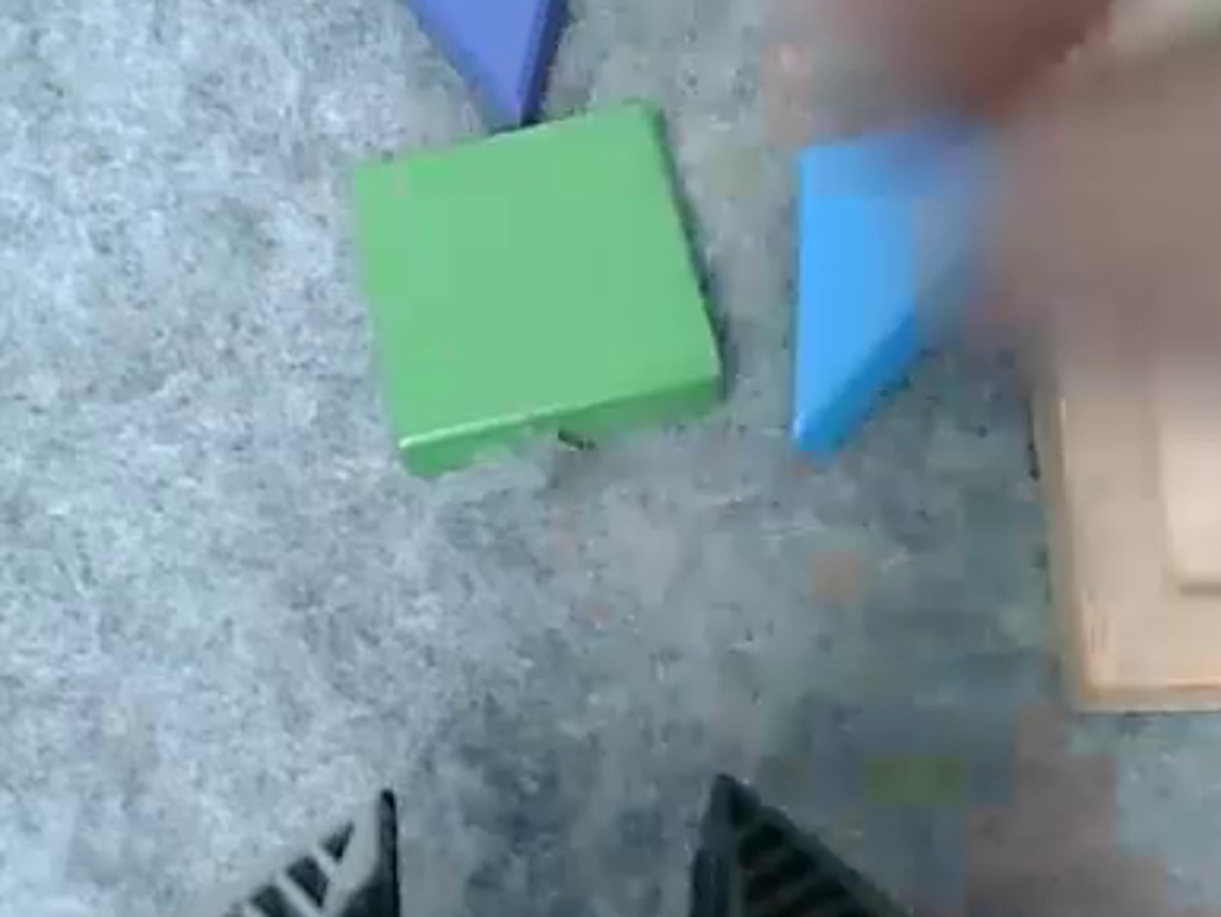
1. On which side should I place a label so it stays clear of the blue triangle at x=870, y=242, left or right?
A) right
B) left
B) left
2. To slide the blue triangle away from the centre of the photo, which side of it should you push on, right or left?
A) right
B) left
B) left
